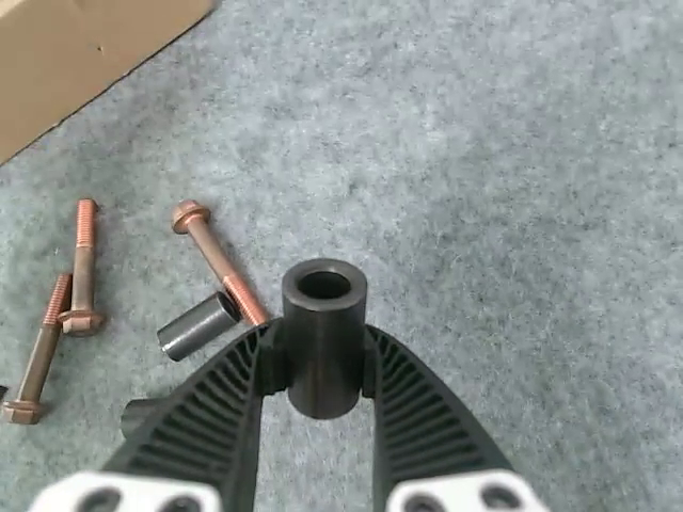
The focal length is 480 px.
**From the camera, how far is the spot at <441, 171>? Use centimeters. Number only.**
23.8

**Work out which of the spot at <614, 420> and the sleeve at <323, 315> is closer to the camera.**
sleeve at <323, 315>

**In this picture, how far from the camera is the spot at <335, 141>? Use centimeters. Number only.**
25.3

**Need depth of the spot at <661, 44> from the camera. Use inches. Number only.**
9.3

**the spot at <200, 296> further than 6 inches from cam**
yep

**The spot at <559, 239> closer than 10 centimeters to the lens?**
nope

